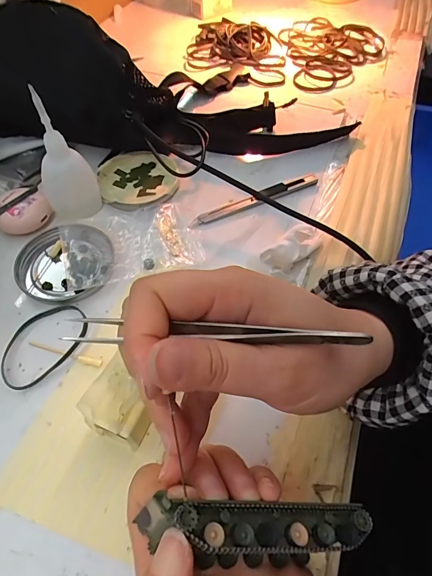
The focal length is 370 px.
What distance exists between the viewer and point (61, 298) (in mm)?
297

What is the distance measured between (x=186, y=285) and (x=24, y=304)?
20.3 cm

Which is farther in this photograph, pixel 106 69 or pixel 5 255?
pixel 106 69

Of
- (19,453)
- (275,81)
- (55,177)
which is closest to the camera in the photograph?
(19,453)

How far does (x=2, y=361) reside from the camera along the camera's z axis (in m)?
0.270

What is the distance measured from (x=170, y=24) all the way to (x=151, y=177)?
383 mm

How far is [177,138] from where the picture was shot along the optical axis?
0.394 metres

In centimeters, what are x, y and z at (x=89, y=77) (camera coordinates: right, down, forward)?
(-12.0, -20.1, 35.3)

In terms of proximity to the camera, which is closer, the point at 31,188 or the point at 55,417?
the point at 55,417

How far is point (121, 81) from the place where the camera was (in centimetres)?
36.7

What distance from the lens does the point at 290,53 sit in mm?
538

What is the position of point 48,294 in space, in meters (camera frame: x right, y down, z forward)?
(-0.136, 0.005, 0.303)

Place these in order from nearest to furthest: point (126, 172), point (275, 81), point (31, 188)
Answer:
point (31, 188), point (126, 172), point (275, 81)

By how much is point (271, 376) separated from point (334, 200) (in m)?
0.262

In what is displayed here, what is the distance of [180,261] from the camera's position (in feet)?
1.027

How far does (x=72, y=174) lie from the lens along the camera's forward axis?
315 mm

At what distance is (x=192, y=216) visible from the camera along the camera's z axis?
1.131ft

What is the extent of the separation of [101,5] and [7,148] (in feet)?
1.260

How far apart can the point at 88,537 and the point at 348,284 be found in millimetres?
207

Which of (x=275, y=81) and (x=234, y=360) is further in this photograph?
(x=275, y=81)

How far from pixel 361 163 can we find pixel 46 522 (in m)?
0.401

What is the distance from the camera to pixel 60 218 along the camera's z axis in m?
0.341

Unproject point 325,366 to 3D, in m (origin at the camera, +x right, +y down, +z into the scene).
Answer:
(0.045, 0.032, 0.153)
